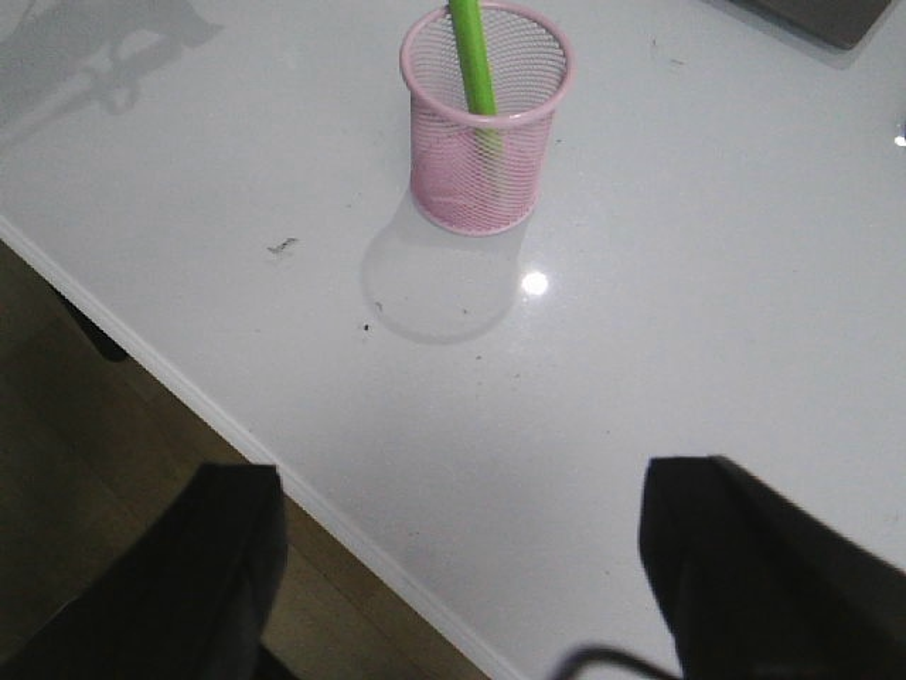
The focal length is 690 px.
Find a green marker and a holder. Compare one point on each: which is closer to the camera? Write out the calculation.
Green marker: pixel (472, 55), depth ≈ 37.3 cm
Holder: pixel (487, 122), depth ≈ 33.6 cm
Compare the depths: 33.6 < 37.3
Closer: holder
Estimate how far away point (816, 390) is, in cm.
38.4
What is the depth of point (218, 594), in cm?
7.8
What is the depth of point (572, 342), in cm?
39.3
